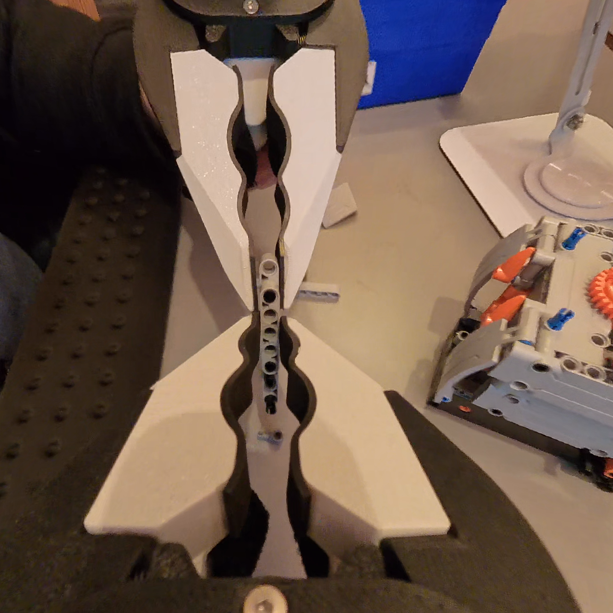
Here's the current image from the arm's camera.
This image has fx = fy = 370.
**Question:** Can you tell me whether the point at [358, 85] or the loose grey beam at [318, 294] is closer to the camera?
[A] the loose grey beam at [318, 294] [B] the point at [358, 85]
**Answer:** B

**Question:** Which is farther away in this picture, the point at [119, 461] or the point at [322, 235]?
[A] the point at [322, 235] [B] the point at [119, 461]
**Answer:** A

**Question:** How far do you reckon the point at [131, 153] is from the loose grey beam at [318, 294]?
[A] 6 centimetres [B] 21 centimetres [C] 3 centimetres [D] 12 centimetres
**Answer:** B

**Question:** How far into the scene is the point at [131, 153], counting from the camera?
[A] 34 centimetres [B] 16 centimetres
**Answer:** A

